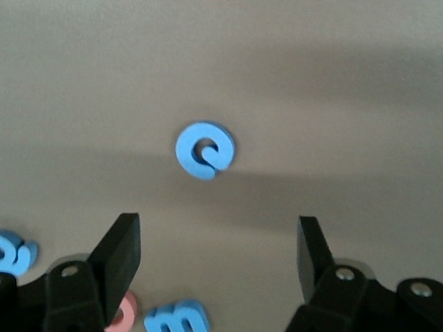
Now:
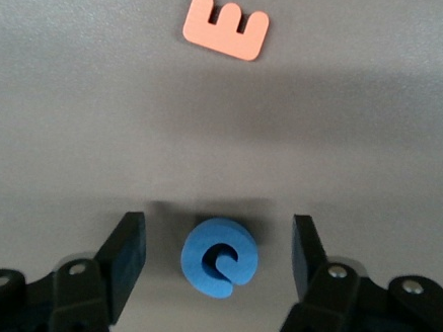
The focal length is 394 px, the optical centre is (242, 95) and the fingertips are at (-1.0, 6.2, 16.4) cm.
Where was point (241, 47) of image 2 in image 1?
out of view
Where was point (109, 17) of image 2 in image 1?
out of view
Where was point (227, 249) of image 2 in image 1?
[210, 142]
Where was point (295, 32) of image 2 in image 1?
out of view
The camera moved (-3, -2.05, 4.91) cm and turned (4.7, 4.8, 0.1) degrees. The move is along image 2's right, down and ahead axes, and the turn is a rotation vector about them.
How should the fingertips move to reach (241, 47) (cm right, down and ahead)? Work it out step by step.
In image 1: out of view, so can't triangulate
Depth ≈ 15.8 cm
Right of the camera = (x - centre x) × depth / focal length = (241 - 242) × 15.8 / 394 = 0.0 cm
Down from the camera = (y - centre y) × depth / focal length = (47 - 95) × 15.8 / 394 = -1.9 cm
Offset = (right, down, depth) - fingertips = (0.0, -1.9, 15.8) - (-1.0, 6.2, 16.4) = (1.0, -8.1, -0.6) cm
Between the fingers? no
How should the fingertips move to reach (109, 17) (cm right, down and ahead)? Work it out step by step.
In image 1: out of view, so can't triangulate
Depth ≈ 16.1 cm
Right of the camera = (x - centre x) × depth / focal length = (109 - 242) × 16.1 / 394 = -5.4 cm
Down from the camera = (y - centre y) × depth / focal length = (17 - 95) × 16.1 / 394 = -3.2 cm
Offset = (right, down, depth) - fingertips = (-5.4, -3.2, 16.1) - (-1.0, 6.2, 16.4) = (-4.4, -9.4, -0.3) cm
Between the fingers? no
